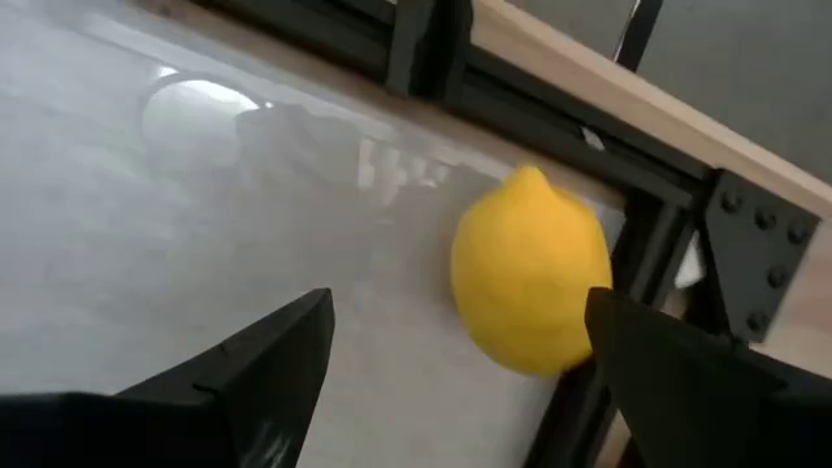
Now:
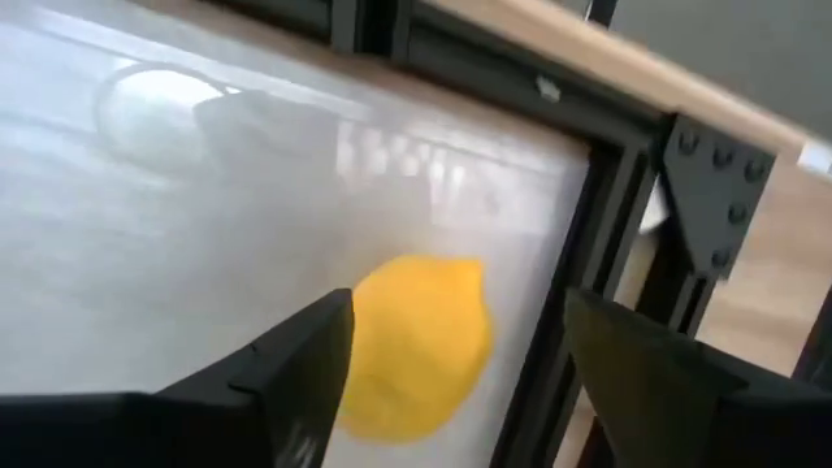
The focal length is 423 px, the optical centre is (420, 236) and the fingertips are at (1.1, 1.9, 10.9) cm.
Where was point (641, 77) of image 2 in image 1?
[688, 133]
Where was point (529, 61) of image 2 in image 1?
[577, 112]
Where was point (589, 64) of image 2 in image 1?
[636, 117]
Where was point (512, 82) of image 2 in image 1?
[557, 129]
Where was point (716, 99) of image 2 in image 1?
[762, 160]
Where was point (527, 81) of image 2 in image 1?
[572, 129]
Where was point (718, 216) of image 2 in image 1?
[756, 277]
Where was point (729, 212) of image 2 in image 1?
[769, 274]
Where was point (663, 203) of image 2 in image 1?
[701, 261]
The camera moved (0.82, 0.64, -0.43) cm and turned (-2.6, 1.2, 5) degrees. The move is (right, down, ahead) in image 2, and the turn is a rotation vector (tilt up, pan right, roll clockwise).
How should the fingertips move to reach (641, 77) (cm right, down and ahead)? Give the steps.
Match in image 1: (688, 133)
Lens distortion: small
Without the rotation = (688, 133) rotated by (2.6, -1.2, -5) degrees = (668, 91)
Parallax in x = 668 − 641 = 27 px
Pixels from centre = 668 − 420 = 248 px
Depth = (focal length × move right − pixels from centre × move ahead) ÷ parallax = (423 × 0.82 − 248 × (-0.43)) ÷ 27 = (346.86 − (-106.64)) ÷ 27 = 453.5 ÷ 27 = 16.8 cm
Right of the camera = (x − centre x) × depth ÷ focal length = (641 − 420) × 16.8 ÷ 423 = 8.8 cm
Down from the camera = (y − centre y) × depth ÷ focal length = (77 − 236) × 16.8 ÷ 423 = -6.3 cm
From the fingertips = (right, down, depth) − fingertips = (8.8, -6.3, 16.8) − (1.1, 1.9, 10.9) = (7.7, -8.2, 5.9) cm
Is that point where the fingertips would close? no
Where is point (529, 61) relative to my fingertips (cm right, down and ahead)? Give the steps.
Match in image 1: (577, 112)
Lens distortion: small
Without the rotation = (577, 112) rotated by (2.6, -1.2, -5) degrees = (557, 79)
Parallax in x = 557 − 529 = 28 px
Pixels from centre = 557 − 420 = 137 px
Depth = (focal length × move right − pixels from centre × move ahead) ÷ parallax = (423 × 0.82 − 137 × (-0.43)) ÷ 28 = (346.86 − (-58.91)) ÷ 28 = 405.77 ÷ 28 = 14.5 cm
Right of the camera = (x − centre x) × depth ÷ focal length = (529 − 420) × 14.5 ÷ 423 = 3.7 cm
Down from the camera = (y − centre y) × depth ÷ focal length = (61 − 236) × 14.5 ÷ 423 = -6.0 cm
From the fingertips = (right, down, depth) − fingertips = (3.7, -6.0, 14.5) − (1.1, 1.9, 10.9) = (2.6, -7.9, 3.6) cm
Is that point where the fingertips would close? no
